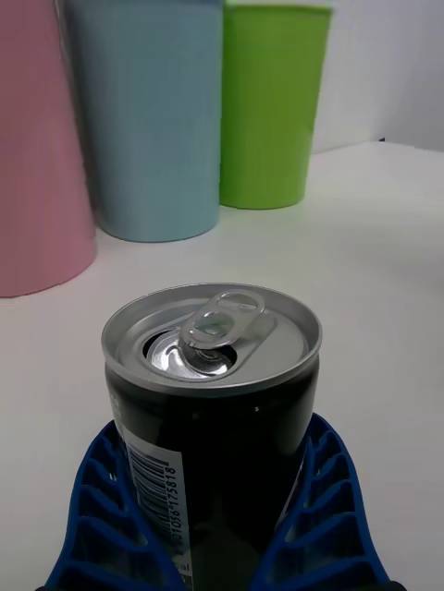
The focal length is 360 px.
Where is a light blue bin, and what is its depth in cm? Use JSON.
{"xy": [148, 93], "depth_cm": 32.4}
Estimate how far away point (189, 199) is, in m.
0.396
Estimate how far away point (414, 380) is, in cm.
23.9
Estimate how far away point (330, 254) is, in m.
0.388
